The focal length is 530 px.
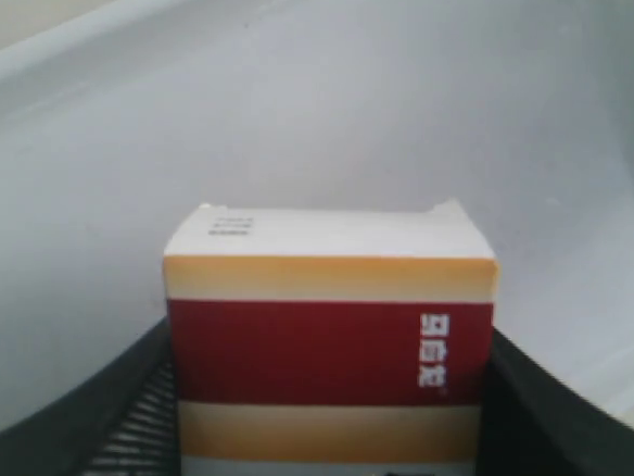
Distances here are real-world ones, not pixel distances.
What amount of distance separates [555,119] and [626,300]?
2.93 inches

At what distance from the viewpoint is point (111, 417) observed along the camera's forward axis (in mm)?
76

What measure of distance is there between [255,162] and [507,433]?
0.108 metres

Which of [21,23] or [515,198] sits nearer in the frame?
[21,23]

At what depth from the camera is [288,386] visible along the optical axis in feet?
0.314

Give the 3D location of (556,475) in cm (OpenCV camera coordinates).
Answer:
(3.0, 3.0, 7.0)

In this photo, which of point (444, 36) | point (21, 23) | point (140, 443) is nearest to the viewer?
point (140, 443)

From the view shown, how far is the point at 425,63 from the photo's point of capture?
0.170 meters

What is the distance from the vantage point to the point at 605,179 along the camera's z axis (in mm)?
189

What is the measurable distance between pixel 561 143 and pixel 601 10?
0.046 m

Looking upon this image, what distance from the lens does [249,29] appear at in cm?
15.8

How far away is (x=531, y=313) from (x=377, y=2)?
0.393 ft

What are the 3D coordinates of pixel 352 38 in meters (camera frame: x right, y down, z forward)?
(0.011, -0.062, 0.164)

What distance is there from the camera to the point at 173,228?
6.51 inches

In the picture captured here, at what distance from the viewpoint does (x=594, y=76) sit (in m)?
0.181

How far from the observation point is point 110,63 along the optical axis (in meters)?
0.152

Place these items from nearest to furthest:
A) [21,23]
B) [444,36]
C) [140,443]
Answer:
1. [140,443]
2. [21,23]
3. [444,36]

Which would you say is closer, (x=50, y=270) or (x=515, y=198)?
(x=50, y=270)

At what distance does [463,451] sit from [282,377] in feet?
0.117

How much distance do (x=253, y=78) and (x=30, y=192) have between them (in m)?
0.072

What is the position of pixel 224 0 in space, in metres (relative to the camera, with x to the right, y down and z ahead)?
(-0.027, -0.069, 0.153)

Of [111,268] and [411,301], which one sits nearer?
[411,301]

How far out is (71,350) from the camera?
16.7 centimetres
